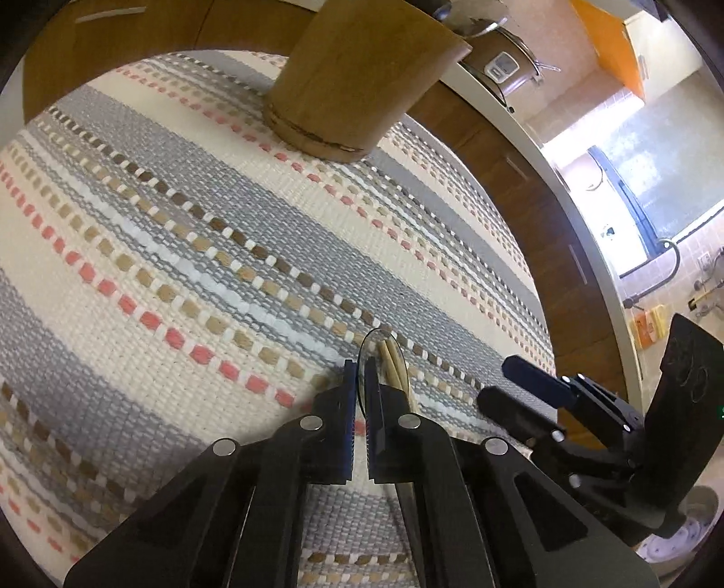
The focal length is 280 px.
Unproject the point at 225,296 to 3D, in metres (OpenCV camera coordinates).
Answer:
(-0.059, -0.002, 0.111)

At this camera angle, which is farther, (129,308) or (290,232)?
(290,232)

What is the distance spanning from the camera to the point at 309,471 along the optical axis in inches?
2.64

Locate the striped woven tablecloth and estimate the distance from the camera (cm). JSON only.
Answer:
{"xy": [190, 253], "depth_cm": 10.7}

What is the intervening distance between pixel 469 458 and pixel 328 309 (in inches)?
3.76

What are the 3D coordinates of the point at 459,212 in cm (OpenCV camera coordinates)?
(10.2, -9.1, 26.8)

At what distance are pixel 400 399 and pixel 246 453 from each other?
0.187 feet

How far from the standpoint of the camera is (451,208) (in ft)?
0.857

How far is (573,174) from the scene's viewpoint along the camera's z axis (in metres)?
0.969

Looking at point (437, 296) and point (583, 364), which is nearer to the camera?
point (437, 296)

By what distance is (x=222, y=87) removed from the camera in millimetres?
150

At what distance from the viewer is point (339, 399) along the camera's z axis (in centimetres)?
9.6

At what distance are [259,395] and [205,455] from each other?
4.2cm

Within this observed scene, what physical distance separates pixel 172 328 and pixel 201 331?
13 millimetres

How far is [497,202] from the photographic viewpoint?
2.635 ft

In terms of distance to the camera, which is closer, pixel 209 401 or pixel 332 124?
pixel 209 401

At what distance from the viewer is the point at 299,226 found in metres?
0.147

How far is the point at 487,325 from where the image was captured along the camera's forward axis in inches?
8.69
